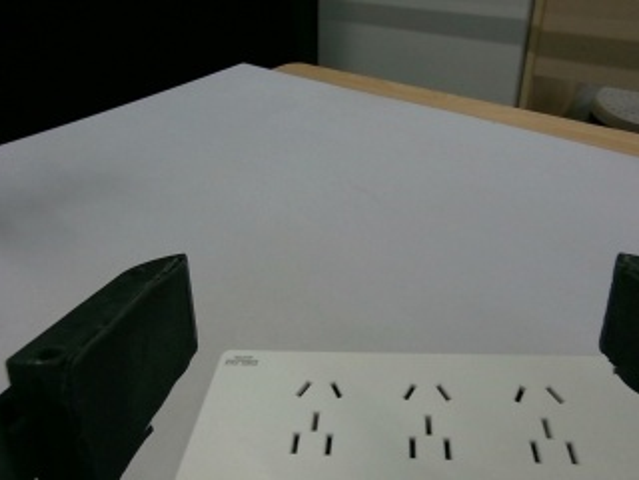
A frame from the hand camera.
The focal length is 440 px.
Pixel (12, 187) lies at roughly 41.2 centimetres from the camera.
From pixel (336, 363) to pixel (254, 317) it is 7.6 centimetres.
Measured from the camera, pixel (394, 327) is 23.2 centimetres away.
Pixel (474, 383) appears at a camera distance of 17.4 centimetres.
